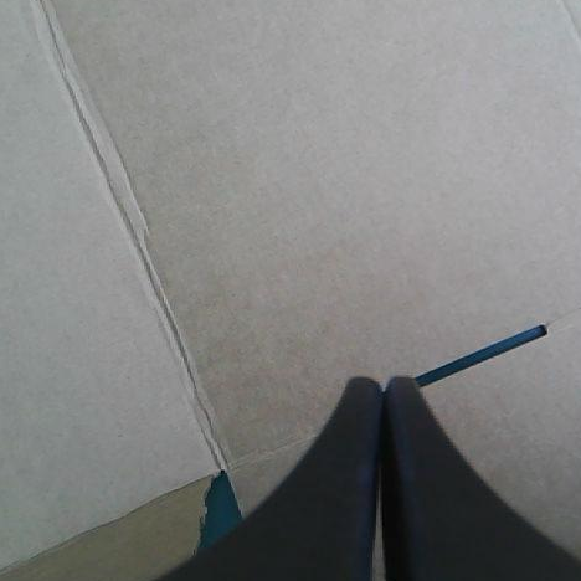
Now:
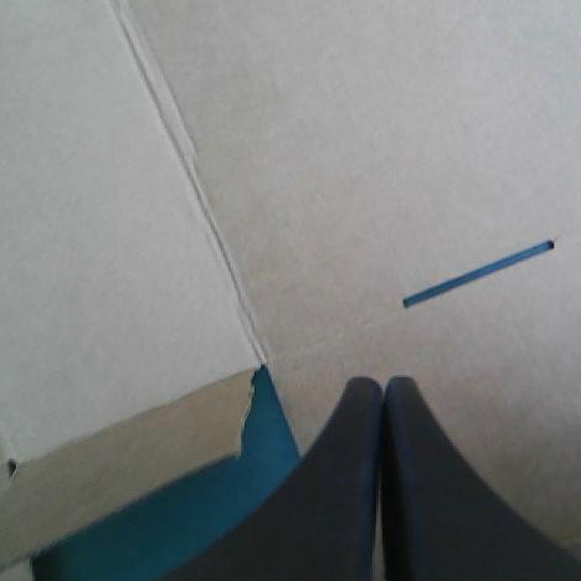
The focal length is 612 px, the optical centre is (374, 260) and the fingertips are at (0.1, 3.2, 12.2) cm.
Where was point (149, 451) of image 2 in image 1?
out of view
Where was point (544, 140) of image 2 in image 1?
[532, 211]
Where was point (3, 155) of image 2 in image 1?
out of view
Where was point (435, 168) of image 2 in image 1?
[412, 241]
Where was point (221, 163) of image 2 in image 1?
[175, 237]
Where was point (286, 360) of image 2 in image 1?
[248, 466]
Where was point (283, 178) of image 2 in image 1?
[245, 253]
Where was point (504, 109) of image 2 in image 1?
[487, 176]
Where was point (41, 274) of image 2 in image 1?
out of view
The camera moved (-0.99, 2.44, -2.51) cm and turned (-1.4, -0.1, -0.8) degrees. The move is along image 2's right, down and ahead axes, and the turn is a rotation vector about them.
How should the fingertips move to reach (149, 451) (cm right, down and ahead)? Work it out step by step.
In image 1: out of view, so can't triangulate
Depth by eye ~ 20.6 cm
Right of the camera = (x - centre x) * depth / focal length = (149 - 374) * 20.6 / 612 = -7.6 cm
Down from the camera = (y - centre y) * depth / focal length = (451 - 260) * 20.6 / 612 = 6.4 cm
Offset = (right, down, depth) - fingertips = (-7.6, 6.4, 20.6) - (0.1, 3.2, 12.2) = (-7.7, 3.2, 8.4) cm
Between the fingers? no
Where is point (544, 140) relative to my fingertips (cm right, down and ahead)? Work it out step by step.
In image 1: (532, 211)
Lens distortion: small
Corrected for the turn = (532, 211) rotated by (1.4, 0.1, 0.8) degrees = (534, 198)
Parallax in y = 198 - 140 = 58 px
Pixels from centre = 198 - 260 = -62 px
Depth = (focal length * move down - pixels from centre * move ahead) / parallax = (612 * 2.44 - (-62) * (-2.51)) / 58 = (1493.28 - 155.62) / 58 = 1337.66 / 58 = 23.1 cm
Right of the camera = (x - centre x) * depth / focal length = (544 - 374) * 23.1 / 612 = 6.4 cm
Down from the camera = (y - centre y) * depth / focal length = (140 - 260) * 23.1 / 612 = -4.5 cm
Offset = (right, down, depth) - fingertips = (6.4, -4.5, 23.1) - (0.1, 3.2, 12.2) = (6.3, -7.7, 10.9) cm
Between the fingers? no
